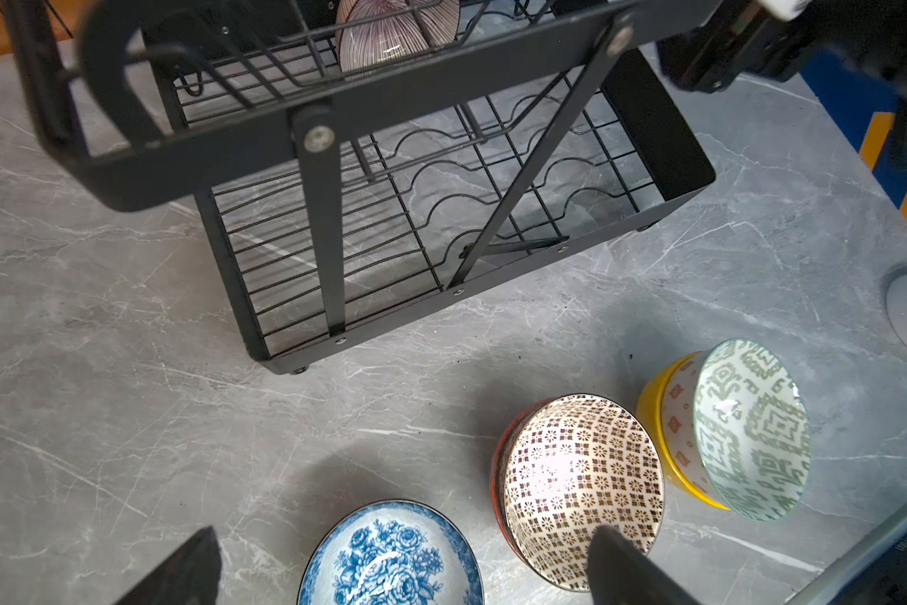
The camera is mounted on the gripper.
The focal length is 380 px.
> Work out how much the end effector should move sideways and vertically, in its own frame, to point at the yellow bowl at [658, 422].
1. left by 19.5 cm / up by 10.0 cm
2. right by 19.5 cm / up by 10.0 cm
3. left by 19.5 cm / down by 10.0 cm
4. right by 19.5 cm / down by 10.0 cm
4
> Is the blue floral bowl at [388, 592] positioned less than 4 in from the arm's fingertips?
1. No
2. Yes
1
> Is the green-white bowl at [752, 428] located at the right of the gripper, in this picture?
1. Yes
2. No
1
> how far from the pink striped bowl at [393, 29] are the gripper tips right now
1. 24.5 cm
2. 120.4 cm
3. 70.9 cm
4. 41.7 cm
4
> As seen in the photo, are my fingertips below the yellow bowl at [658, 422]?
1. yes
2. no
1
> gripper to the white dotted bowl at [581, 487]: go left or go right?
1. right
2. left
1
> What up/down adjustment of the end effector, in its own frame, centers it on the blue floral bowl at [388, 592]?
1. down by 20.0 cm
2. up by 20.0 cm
1
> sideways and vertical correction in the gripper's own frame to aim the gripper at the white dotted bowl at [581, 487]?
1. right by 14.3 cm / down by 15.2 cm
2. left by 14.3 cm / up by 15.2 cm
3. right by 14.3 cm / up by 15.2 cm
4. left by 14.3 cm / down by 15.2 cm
1
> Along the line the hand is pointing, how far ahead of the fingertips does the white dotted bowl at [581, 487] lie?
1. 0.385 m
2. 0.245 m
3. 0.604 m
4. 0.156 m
4
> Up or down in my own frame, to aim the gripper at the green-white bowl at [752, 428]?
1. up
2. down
2
